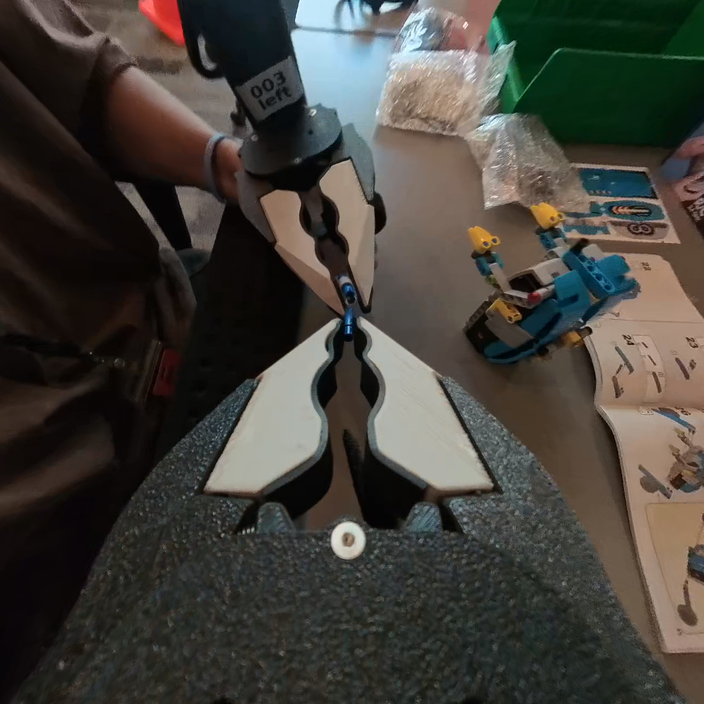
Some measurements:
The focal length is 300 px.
[request] Tell me which of the point at <607, 53> and the point at <604, 503> sits nearer to the lens.
[reply] point at <604, 503>
[request] So which is further, the point at <667, 479> or the point at <116, 194>?
[reply] point at <116, 194>
[request] Give me the depth of the point at <28, 668>. Use m. Leave out the unit.
[reply] 0.205
[request] what is distance of the point at <420, 300> to the camera
Use m. Leave out the unit.
[reply] 0.320
[request] Estimate, in the real 3D scene, the distance from the point at <607, 53> to the point at <209, 267>. Use m. Leave out the unit.
[reply] 0.483
[request] What's the distance from my viewpoint to the point at <209, 267>? Use m. Leave out the unit.
[reply] 0.301
[request] The point at <116, 194> to the point at <667, 479>, how far? Use m. Leave out the unit.
[reply] 0.584
[request] distance the point at <420, 300> and the point at <604, 503>
Use m. Leave out the unit.
[reply] 0.245
